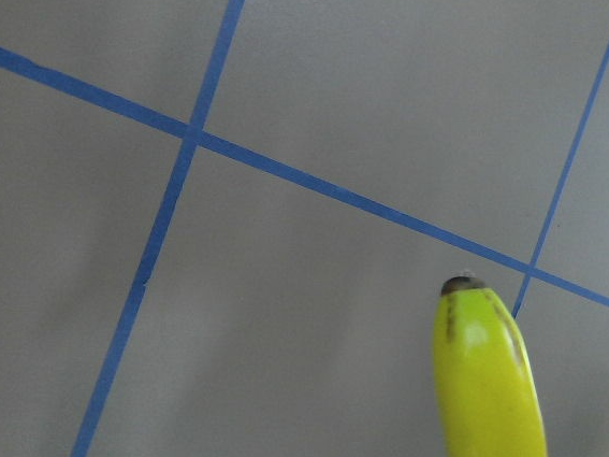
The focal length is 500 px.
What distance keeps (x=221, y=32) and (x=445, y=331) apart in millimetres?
252

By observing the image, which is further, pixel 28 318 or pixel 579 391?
pixel 579 391

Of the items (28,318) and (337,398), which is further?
(337,398)

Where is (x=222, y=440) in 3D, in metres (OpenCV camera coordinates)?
(-0.064, 0.166, 0.390)

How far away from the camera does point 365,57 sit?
1.297 feet

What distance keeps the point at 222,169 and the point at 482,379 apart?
0.776 feet

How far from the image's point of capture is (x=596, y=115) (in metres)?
0.568

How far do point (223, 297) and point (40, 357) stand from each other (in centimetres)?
12.5

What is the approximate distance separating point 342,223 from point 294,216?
0.151ft

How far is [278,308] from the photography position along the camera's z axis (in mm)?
395

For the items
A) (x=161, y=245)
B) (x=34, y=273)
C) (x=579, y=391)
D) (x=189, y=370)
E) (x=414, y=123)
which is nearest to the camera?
(x=34, y=273)

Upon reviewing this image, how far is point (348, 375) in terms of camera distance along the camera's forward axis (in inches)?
17.54

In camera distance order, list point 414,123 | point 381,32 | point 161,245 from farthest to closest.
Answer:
point 414,123, point 381,32, point 161,245

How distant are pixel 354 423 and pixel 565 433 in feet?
1.209

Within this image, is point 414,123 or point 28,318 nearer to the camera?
point 28,318

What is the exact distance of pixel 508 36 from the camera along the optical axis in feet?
1.551

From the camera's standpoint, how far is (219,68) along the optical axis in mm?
337

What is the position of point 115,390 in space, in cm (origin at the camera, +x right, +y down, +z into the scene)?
(-12.9, 11.1, 33.8)

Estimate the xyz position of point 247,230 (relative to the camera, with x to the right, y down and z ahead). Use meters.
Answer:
(-0.042, 0.002, 0.369)

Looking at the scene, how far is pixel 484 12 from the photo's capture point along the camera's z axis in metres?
0.452

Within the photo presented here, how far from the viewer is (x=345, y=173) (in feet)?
1.329

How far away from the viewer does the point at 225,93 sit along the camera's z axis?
1.122 ft

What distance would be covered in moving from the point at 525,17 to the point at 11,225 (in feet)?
1.552
